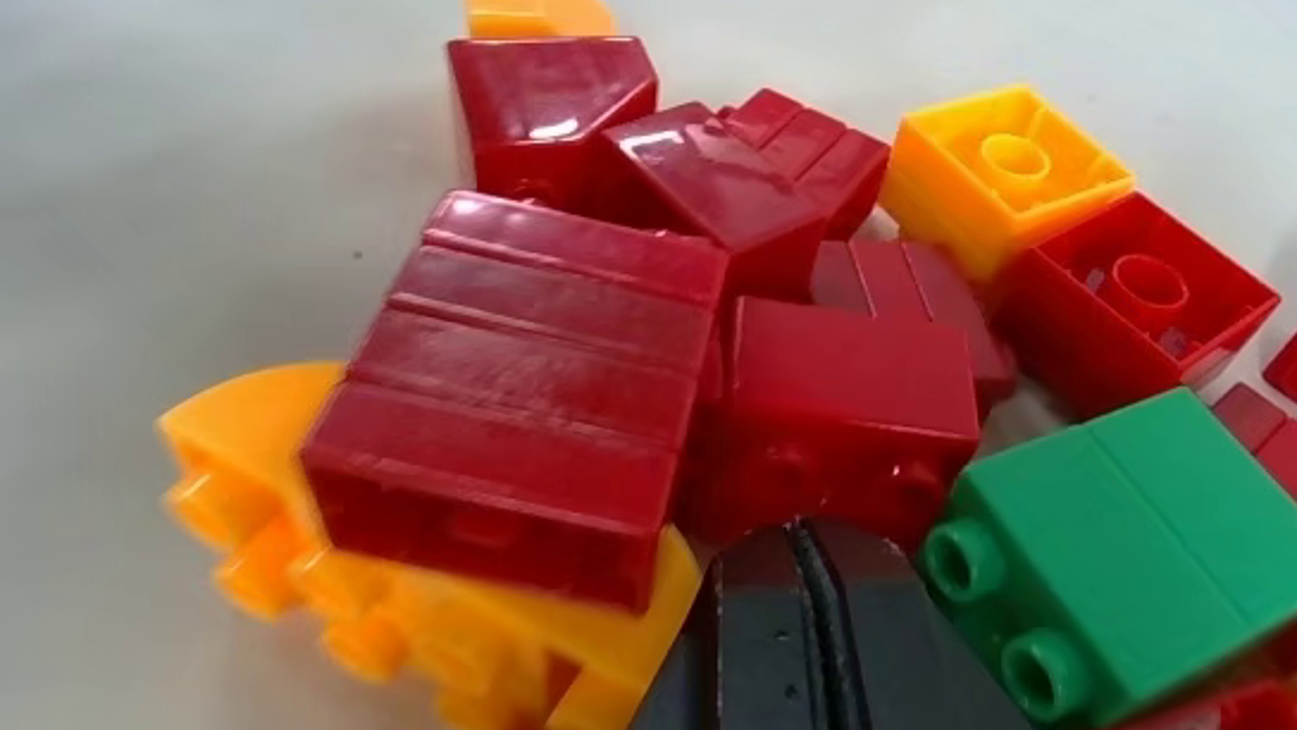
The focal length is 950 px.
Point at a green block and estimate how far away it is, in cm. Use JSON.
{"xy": [1143, 545], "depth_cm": 10.4}
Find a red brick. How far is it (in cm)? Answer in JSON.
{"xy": [838, 413], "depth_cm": 10.9}
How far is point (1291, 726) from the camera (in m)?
0.098
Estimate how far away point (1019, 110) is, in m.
0.160
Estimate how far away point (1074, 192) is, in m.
0.154
